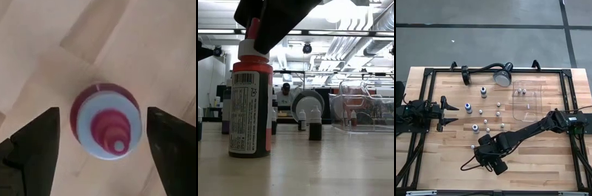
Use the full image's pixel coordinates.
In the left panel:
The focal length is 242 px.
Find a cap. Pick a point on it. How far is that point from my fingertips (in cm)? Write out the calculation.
Where the fingertips would meet: at (107, 117), depth ~ 10.9 cm
Cap: at (106, 121), depth ~ 9.0 cm
Ahead = object depth - fingertip depth = 9.0 - 10.9 = -1.9 cm
Right of the fingertips ~ -0.2 cm
Down from the fingertips ~ -0.2 cm
Total distance = sqrt(ahead**2 + right**2 + down**2) = sqrt((-1.9)**2 + (-0.2)**2 + (-0.2)**2) = 1.9 cm
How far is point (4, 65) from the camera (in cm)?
19.5
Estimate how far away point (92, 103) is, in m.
0.10
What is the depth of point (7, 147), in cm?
6.8
